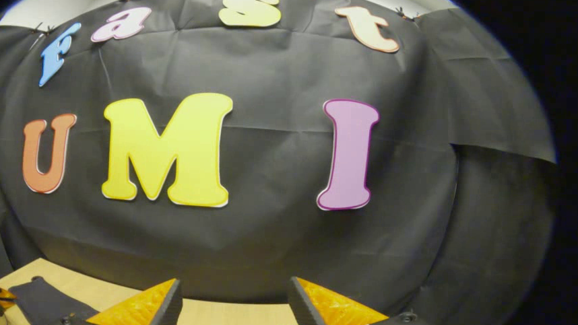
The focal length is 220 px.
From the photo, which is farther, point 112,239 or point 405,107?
point 405,107

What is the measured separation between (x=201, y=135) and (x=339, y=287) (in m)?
0.644

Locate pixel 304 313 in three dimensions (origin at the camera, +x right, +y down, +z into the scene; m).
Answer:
(0.015, 0.094, 0.094)

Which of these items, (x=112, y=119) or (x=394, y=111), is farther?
(x=394, y=111)

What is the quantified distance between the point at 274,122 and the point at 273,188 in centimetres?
17.9

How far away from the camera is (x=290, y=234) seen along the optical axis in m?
0.515

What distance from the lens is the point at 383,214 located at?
58.2 centimetres

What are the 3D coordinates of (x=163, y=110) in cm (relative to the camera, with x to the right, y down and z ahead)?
(-29.9, -16.2, 45.8)

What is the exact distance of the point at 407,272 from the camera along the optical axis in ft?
1.974

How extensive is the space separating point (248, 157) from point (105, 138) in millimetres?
400

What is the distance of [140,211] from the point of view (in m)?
0.437

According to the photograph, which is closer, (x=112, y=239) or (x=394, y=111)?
(x=112, y=239)

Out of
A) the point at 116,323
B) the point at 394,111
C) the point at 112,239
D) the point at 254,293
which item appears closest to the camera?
the point at 116,323

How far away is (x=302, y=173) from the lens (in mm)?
516

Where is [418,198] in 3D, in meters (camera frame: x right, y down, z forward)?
(0.433, 0.106, 0.607)

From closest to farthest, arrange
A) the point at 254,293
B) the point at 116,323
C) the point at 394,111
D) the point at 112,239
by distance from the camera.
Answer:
the point at 116,323 < the point at 112,239 < the point at 254,293 < the point at 394,111

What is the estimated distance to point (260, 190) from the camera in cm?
49.6

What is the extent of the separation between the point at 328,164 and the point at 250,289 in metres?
0.447

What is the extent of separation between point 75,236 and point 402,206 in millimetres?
1037

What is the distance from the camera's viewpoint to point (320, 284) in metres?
0.554

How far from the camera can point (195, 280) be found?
1.545ft

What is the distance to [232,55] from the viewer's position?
51.2cm

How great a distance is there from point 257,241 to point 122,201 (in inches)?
15.03
